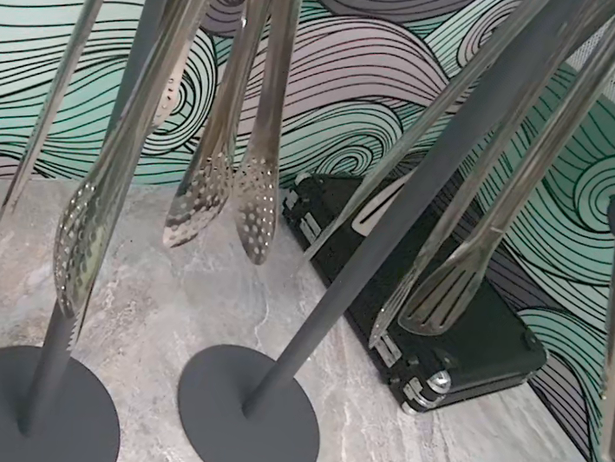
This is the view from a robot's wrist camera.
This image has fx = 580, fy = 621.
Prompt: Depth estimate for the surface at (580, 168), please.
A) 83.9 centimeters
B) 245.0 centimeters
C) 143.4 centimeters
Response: A

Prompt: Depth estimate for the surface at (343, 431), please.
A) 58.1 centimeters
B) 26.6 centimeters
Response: A

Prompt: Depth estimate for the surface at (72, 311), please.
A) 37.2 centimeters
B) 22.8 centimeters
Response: B

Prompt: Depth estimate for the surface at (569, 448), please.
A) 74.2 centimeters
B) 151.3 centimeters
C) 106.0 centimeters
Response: A

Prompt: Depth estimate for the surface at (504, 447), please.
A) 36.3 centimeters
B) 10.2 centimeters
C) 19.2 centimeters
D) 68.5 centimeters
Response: D

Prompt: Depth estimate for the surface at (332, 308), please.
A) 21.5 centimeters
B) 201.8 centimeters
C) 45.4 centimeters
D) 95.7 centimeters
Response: C

